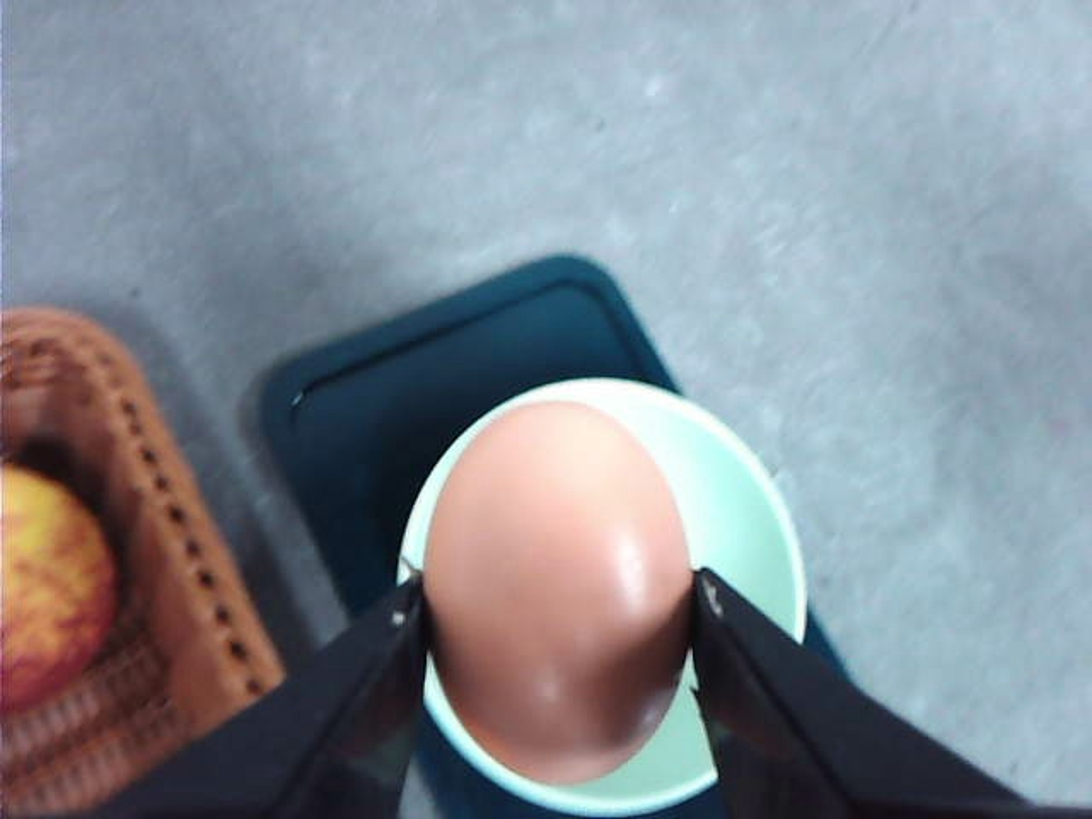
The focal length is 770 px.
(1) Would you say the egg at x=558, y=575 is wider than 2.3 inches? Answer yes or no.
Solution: No.
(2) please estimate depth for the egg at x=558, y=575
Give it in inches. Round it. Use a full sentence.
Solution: The egg at x=558, y=575 sits 4 inches from the camera.
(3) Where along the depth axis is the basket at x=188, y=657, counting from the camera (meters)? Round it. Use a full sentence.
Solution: The distance between the lens and the basket at x=188, y=657 is 0.24 meters.
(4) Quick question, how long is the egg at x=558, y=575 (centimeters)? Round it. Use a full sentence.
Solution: Measured end to end, the egg at x=558, y=575 is approximately 6 centimeters.
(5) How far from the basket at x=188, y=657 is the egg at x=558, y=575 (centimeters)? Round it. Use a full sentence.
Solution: The basket at x=188, y=657 lies at a distance from the egg at x=558, y=575 of about 18 centimeters.
